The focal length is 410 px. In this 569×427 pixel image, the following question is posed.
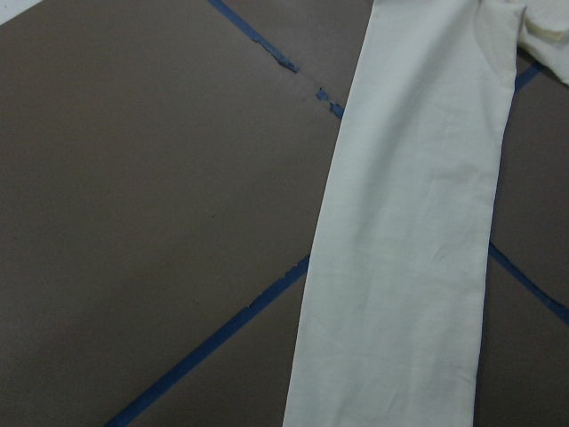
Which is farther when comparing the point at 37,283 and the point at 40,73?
the point at 40,73

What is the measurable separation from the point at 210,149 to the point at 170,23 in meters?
0.153

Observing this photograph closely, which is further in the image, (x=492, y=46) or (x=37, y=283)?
(x=492, y=46)

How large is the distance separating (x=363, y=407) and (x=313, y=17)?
350 millimetres

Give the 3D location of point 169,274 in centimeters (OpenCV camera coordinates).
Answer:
(-9.0, 4.5, 32.1)

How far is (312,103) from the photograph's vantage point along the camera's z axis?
371 millimetres

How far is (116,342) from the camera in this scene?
0.304 meters

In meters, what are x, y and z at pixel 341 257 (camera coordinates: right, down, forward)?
(0.043, 0.032, 0.314)

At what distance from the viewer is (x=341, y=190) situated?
0.334 metres

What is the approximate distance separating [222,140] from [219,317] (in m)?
0.152

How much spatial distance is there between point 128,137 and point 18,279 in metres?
0.146

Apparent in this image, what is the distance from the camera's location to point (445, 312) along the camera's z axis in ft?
0.972

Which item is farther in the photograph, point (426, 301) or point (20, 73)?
point (20, 73)

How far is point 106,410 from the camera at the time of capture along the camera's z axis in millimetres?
288

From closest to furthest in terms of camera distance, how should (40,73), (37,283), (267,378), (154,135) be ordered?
(267,378), (37,283), (154,135), (40,73)

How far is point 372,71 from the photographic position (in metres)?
0.377

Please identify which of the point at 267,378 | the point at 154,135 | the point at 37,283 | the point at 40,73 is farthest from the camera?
the point at 40,73

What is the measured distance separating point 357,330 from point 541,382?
0.127 metres

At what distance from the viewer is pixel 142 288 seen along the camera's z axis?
318mm

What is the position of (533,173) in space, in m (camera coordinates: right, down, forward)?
(0.202, -0.034, 0.335)

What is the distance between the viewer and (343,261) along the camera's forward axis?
0.313 meters

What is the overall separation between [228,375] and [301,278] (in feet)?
0.283

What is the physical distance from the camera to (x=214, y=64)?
15.44 inches
